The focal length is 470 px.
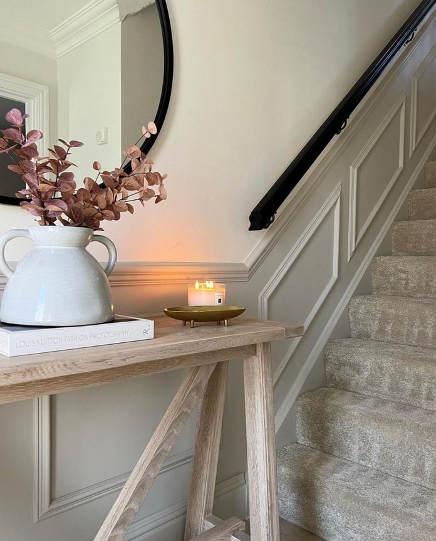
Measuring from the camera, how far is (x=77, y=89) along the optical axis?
116 cm

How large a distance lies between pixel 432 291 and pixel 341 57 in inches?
44.8

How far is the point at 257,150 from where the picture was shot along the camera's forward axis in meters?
1.69

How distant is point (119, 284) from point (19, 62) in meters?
0.58

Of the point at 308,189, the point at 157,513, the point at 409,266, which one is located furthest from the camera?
the point at 409,266

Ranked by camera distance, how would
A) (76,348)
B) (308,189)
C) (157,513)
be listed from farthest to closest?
(308,189)
(157,513)
(76,348)

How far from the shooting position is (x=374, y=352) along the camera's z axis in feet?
6.28

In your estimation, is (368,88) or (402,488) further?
(368,88)

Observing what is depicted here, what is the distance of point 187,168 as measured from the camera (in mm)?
1455

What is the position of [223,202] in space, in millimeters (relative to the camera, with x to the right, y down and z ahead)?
(20, -228, 1576)

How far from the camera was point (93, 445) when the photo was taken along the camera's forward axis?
1252 mm

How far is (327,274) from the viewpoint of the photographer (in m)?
2.08

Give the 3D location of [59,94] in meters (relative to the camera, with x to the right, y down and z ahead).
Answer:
(-0.38, -0.42, 1.13)

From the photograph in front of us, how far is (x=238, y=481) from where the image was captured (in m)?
1.66

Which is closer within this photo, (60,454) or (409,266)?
(60,454)

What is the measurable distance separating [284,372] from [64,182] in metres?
1.26

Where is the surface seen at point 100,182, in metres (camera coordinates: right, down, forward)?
(-0.30, -0.23, 1.21)

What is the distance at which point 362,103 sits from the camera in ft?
7.43

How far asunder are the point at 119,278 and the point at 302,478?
957mm

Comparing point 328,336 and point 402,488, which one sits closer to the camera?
point 402,488

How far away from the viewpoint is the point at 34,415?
1.13m

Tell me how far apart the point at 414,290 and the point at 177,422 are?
1.52 meters

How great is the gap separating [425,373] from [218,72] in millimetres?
1302
